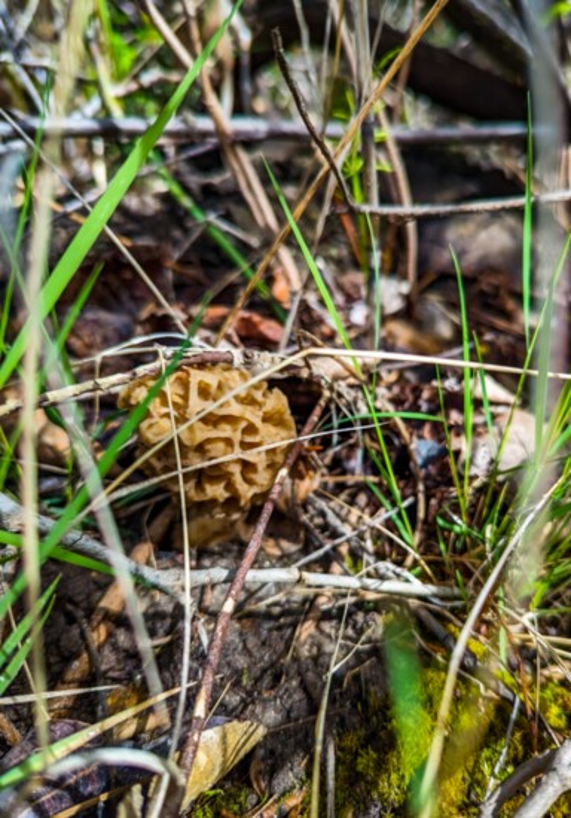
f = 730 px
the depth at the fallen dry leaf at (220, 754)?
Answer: Roughly 18 centimetres.
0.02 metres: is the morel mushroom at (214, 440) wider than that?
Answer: Yes.
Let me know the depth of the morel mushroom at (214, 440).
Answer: Roughly 22 centimetres.
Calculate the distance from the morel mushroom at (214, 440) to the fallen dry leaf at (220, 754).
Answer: Roughly 9 centimetres.
